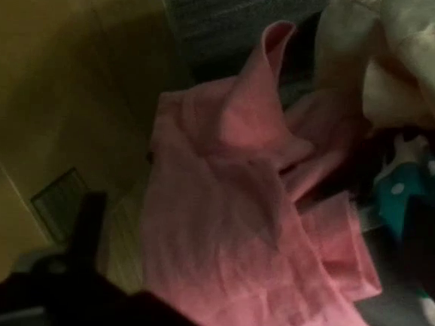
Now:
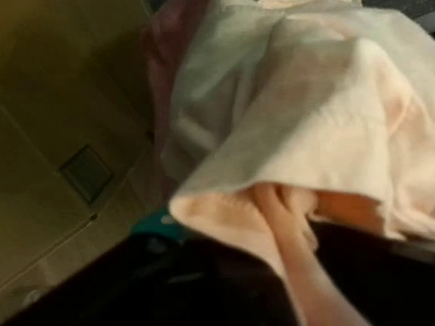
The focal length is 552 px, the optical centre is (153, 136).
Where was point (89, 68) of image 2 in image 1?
[95, 73]
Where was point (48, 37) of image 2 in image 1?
[52, 34]
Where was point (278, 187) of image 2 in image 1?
moved
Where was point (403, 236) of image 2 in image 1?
moved
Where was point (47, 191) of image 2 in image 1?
[14, 226]
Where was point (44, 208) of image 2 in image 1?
[8, 246]
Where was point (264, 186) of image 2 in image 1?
moved
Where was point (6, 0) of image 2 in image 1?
out of view
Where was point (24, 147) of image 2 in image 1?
out of view
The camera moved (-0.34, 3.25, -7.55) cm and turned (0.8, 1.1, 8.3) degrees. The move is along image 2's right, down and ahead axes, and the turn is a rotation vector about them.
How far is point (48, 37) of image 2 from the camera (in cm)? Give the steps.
Same point in image 1: (52, 34)
Lens distortion: small
Without the rotation = (52, 34) rotated by (-0.8, -1.1, -8.3) degrees = (28, 58)
Shift in y = 58 - 37 = 21 px
Pixels from centre = 58 - 136 = -78 px
Depth = (focal length * move down - pixels from centre * move ahead) / shift = (552 * 3.25 - (-78) * (-7.55)) / 21 = (1794 - 588.9) / 21 = 1205.1 / 21 = 57.4 cm
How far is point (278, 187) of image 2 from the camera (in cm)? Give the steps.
Same point in image 1: it moved, so can't triangulate
Estimated depth ~ 12.5 cm
